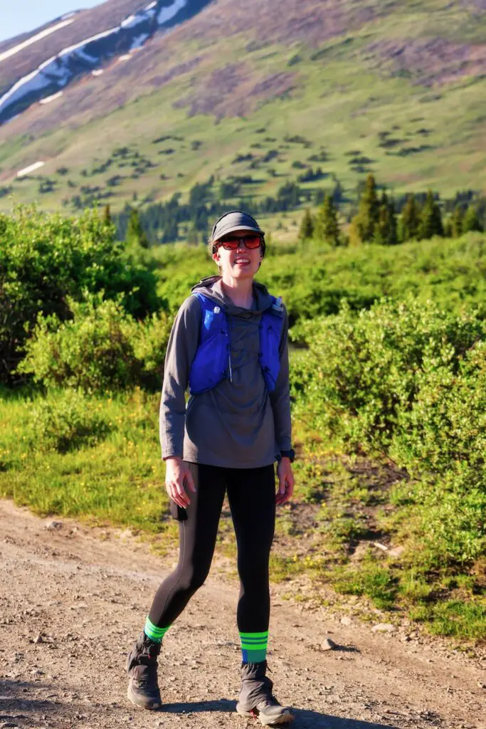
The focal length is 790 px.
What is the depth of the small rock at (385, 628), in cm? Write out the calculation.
Edges: (372, 627), (396, 629)
Actual span ≈ 19.7 cm
Span in the image = sqrt((396 - 372)^2 + (629 - 627)^2) = 24 px
Distance = focal length * actual span / span in the image = 790 * 19.7 / 24 = 648.5 cm
